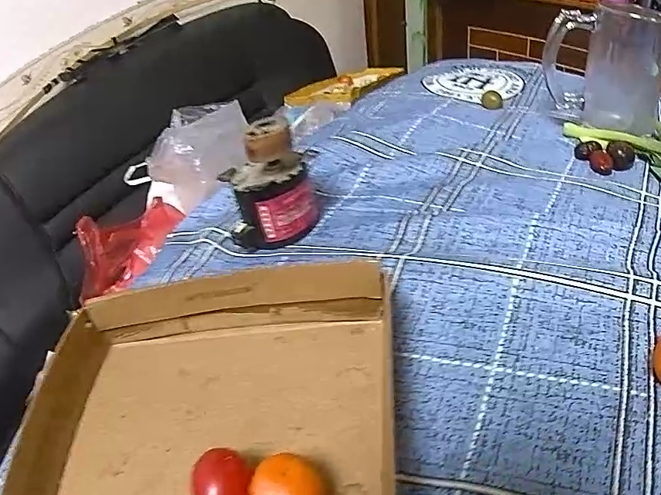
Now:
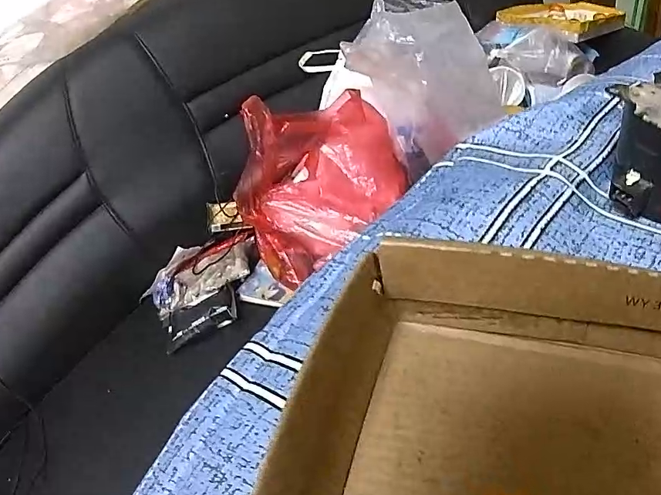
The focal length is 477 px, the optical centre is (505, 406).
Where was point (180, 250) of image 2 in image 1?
[51, 354]
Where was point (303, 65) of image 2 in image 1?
[128, 179]
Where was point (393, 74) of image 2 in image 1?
[183, 179]
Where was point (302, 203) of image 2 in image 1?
hidden
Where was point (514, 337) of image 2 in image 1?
[159, 338]
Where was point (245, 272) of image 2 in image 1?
hidden
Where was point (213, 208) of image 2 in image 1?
[72, 314]
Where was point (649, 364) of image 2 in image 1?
[222, 332]
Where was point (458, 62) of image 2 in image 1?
[232, 157]
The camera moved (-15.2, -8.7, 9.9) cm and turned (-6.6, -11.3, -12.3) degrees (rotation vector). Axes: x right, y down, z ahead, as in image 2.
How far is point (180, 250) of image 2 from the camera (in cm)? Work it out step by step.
Same point in image 1: (51, 354)
Lens distortion: too large to triangulate
Estimated depth ≈ 59.5 cm
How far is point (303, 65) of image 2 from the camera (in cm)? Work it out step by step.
Same point in image 1: (128, 179)
Lens distortion: too large to triangulate
Estimated depth ≈ 60.6 cm
